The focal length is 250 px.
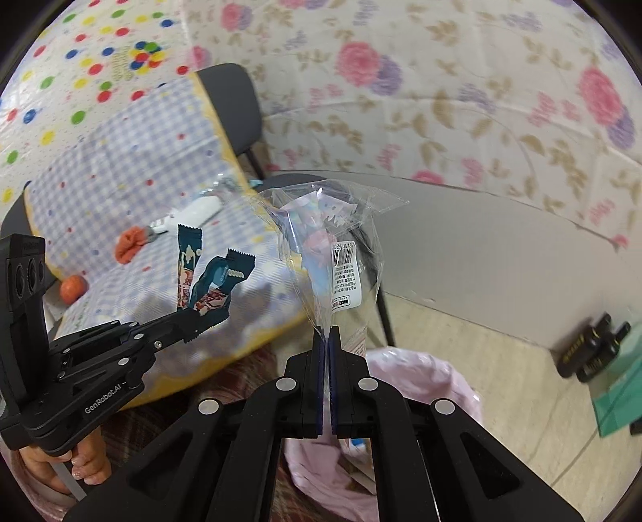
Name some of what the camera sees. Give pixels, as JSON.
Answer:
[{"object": "clear plastic packet", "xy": [329, 249]}]

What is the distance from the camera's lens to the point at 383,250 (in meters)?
0.696

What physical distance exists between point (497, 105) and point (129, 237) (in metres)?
0.762

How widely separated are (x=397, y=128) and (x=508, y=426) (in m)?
0.751

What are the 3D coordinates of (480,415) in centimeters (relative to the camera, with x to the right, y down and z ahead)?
(21.1, 19.1, 24.4)

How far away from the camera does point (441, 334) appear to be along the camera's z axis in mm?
652

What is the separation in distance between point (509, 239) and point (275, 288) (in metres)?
0.491

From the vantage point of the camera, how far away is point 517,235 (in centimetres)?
40.7

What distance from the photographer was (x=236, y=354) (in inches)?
11.47

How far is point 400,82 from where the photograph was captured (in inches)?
14.09

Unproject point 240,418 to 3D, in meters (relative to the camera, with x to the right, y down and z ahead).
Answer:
(-0.027, 0.047, 0.067)

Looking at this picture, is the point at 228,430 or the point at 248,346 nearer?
the point at 228,430

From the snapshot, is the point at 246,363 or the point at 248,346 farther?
the point at 246,363

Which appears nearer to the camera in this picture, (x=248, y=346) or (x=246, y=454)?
(x=246, y=454)

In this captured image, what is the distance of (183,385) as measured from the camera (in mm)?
270

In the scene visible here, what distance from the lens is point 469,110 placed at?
319 millimetres

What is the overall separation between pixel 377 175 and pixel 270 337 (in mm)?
441

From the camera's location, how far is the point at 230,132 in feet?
1.589
